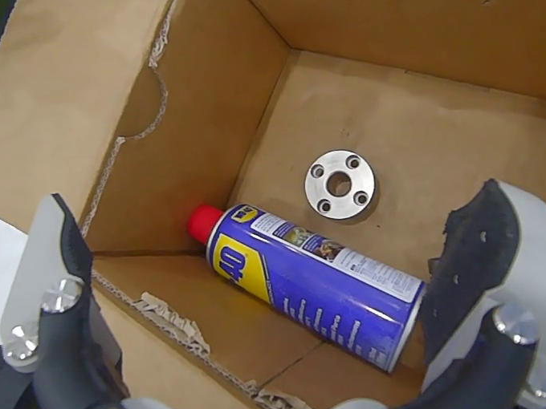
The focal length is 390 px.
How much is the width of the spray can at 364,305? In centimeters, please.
Approximately 6.2 cm.
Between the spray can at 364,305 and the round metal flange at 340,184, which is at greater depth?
Farther: the round metal flange
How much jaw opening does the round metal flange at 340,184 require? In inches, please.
roughly 2.3 in
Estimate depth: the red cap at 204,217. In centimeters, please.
Approximately 33.5 cm.
